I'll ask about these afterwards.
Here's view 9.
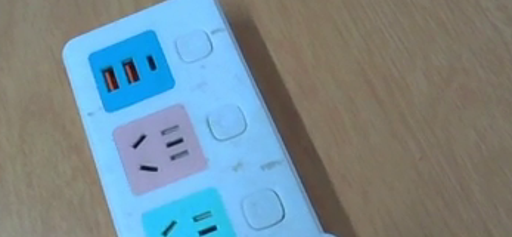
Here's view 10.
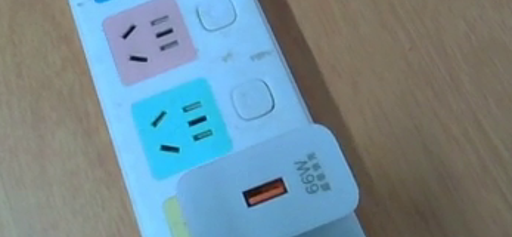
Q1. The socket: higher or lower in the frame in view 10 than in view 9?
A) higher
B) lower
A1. A) higher

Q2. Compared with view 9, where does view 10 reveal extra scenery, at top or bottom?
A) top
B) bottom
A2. B) bottom

